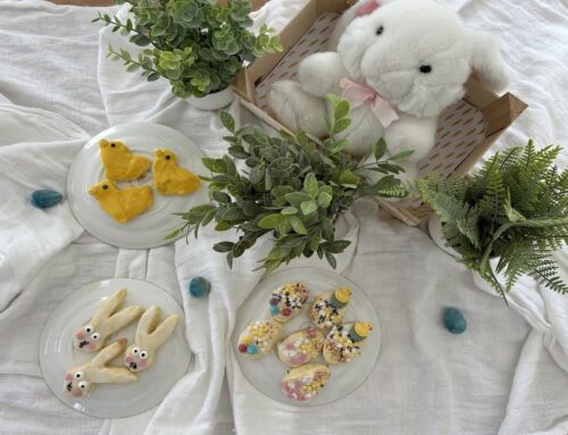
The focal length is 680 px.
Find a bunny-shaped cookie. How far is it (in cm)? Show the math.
Position in the image: (98, 371)
Endpoints: (65, 389), (125, 346)
Size in the image = sqrt((125 - 65)^2 + (389 - 346)^2) = 74 px
Actual size: about 9.5 cm
Depth = focal length * actual size / size in the image = 680 * 9.5 / 74 = 87.3 cm
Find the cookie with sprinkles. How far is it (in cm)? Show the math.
Position in the image: (305, 382)
Endpoints: (283, 392), (328, 370)
Size in the image = sqrt((328 - 283)^2 + (392 - 370)^2) = 50 px
Actual size: about 6.5 cm
Depth = focal length * actual size / size in the image = 680 * 6.5 / 50 = 88.4 cm
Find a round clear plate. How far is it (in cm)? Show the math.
Position in the image: (71, 357)
Endpoints: (40, 341), (189, 361)
Size in the image = sqrt((189 - 40)^2 + (361 - 341)^2) = 150 px
Actual size: about 19.9 cm
Depth = focal length * actual size / size in the image = 680 * 19.9 / 150 = 90.2 cm
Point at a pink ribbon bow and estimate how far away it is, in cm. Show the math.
Position in the image: (370, 98)
Endpoints: (340, 81), (395, 119)
Size in the image = sqrt((395 - 340)^2 + (119 - 81)^2) = 67 px
Actual size: about 8.7 cm
Depth = focal length * actual size / size in the image = 680 * 8.7 / 67 = 88.3 cm
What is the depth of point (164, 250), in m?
0.957
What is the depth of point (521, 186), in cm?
75.8
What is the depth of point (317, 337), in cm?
90.3
